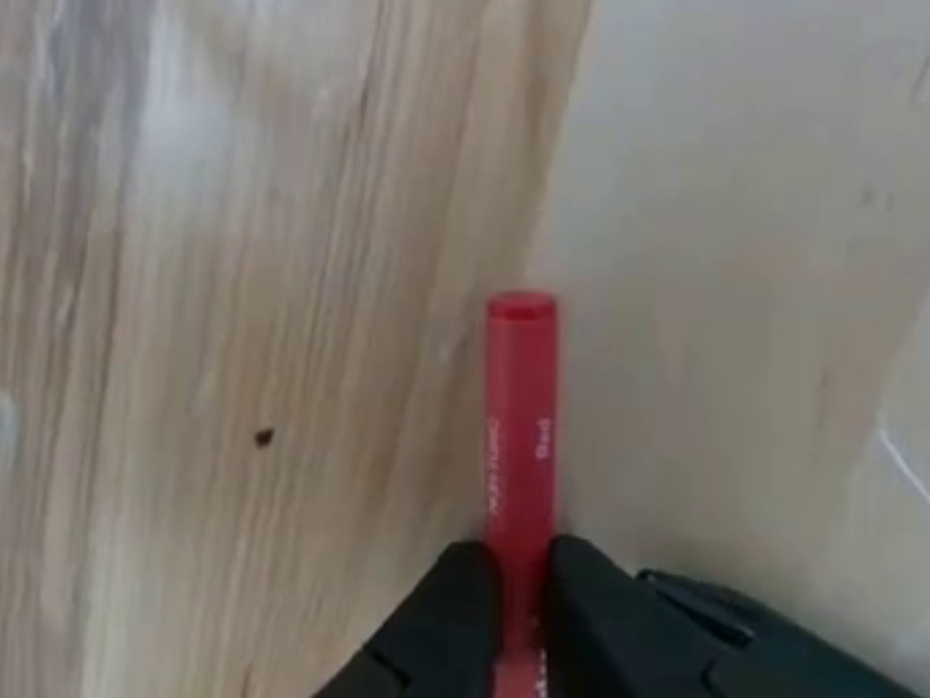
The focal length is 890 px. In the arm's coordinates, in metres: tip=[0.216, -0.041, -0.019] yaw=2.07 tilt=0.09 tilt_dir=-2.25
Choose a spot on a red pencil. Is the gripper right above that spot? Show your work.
Red pencil: pixel (521, 420)
Spot straight below the gripper: (526, 582)
Error right in the picture: about -0.001 m
Error up in the picture: about 0.025 m
Picture right, in the arm's axes = (cos(yaw), sin(yaw)) = (cos(2.07), sin(2.07)) = (-0.479, 0.878)
Picture up, in the arm's axes = (-sin(yaw), cos(yaw)) = (-0.878, -0.479)
Move = error right * picture right + error up * picture up = -0.001 * (-0.479, 0.878) + 0.025 * (-0.878, -0.479) = (-0.021, -0.013) m
Goal = tip + move = (0.216, -0.041) + (-0.021, -0.013) = (0.195, -0.054) m
Length of the move = sqrt((-0.021)^2 + (-0.013)^2) = 0.025 m
Lined up (within 0.02 m)? 0.025 >= 0.02, so no
